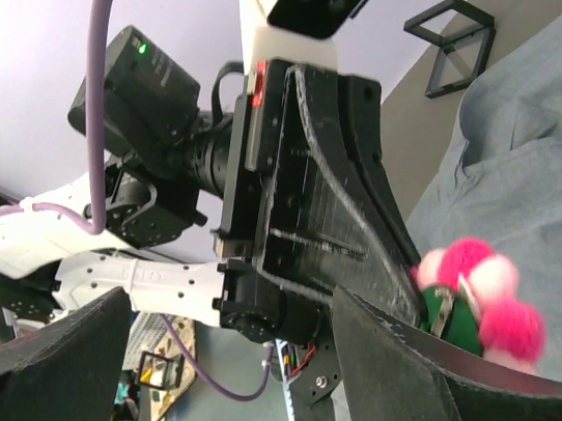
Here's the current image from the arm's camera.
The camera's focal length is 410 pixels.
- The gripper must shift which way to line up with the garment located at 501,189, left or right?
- Right.
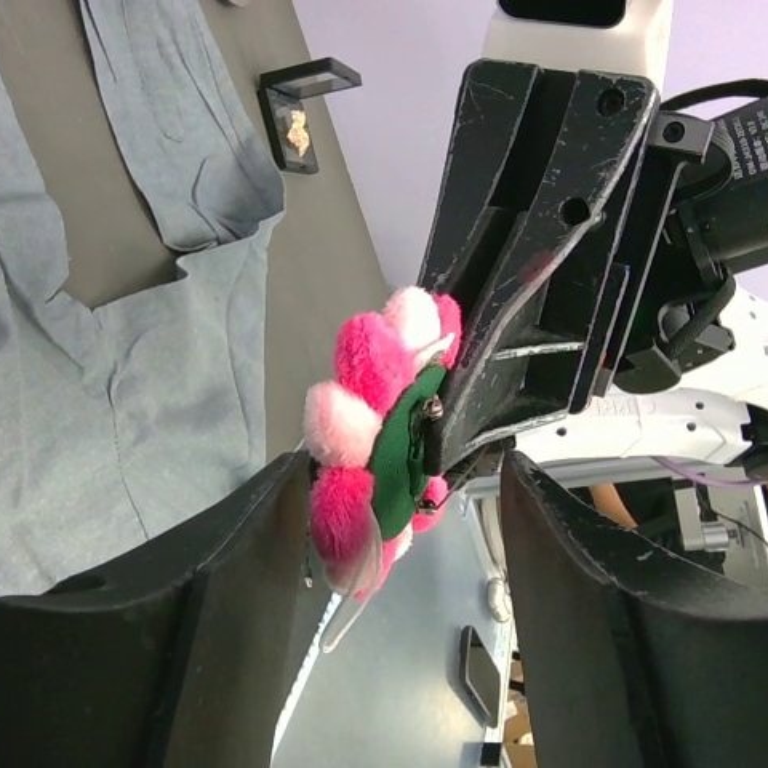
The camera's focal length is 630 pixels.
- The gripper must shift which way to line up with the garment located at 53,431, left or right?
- Left.
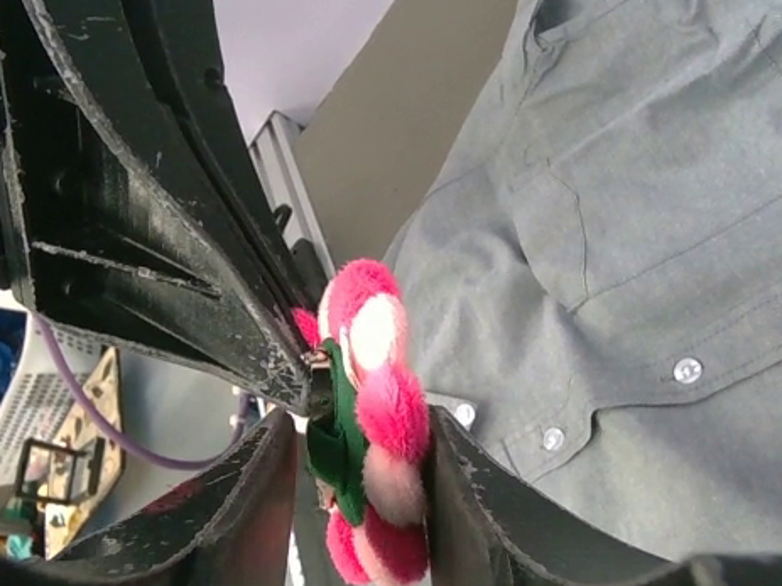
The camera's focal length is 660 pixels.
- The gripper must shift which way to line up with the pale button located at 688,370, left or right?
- Right.
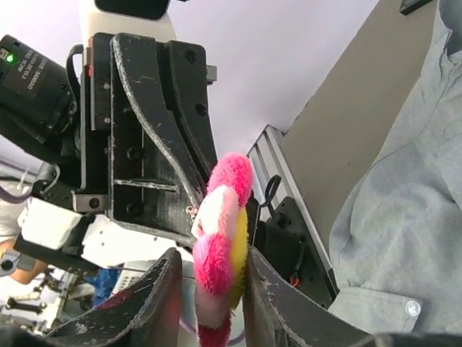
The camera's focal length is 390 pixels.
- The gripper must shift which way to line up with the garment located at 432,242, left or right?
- Right.
